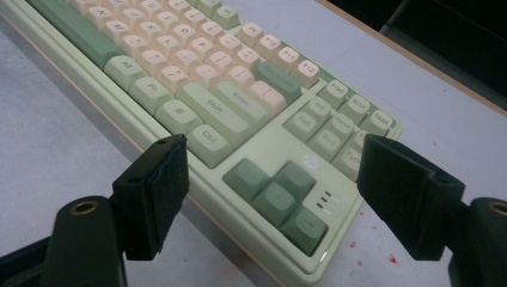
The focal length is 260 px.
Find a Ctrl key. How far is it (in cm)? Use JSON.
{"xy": [209, 146], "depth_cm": 13.7}
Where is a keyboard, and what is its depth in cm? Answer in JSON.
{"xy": [182, 69], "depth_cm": 17.3}
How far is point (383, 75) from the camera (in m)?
0.317
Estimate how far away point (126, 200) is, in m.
0.066
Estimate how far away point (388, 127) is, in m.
0.181
